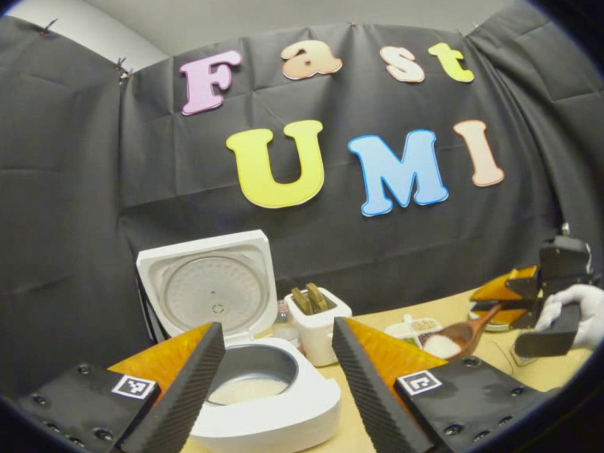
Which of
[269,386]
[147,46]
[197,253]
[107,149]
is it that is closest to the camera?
[197,253]

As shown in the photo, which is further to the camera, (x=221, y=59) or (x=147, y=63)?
(x=147, y=63)

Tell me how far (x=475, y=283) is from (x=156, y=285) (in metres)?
1.194

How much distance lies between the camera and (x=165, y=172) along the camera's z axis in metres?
0.877

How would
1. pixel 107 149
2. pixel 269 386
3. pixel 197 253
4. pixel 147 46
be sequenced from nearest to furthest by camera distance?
pixel 197 253, pixel 269 386, pixel 107 149, pixel 147 46

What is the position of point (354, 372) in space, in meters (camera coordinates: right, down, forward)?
(0.028, 0.082, 0.100)

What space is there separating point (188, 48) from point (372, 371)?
324.8 centimetres

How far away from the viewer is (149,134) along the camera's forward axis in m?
0.865

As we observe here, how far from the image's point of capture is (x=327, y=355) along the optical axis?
571 mm

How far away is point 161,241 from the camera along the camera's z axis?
0.891 metres

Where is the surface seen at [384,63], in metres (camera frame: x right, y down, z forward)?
(0.400, -0.807, 0.835)

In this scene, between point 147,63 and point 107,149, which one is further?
point 147,63

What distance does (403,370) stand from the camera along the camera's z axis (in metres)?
0.084

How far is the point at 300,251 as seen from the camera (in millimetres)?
905

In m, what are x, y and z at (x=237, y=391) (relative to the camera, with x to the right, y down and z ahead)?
(-0.142, 0.473, 0.472)

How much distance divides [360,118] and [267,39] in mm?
650

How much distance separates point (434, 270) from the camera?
90.4 centimetres

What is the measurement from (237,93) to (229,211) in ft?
1.858

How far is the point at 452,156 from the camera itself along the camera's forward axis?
0.863 m

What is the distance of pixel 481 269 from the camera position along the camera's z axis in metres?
0.889

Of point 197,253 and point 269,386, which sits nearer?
point 197,253

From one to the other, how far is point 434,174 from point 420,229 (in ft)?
0.826

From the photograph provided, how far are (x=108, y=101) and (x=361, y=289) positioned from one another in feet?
4.907
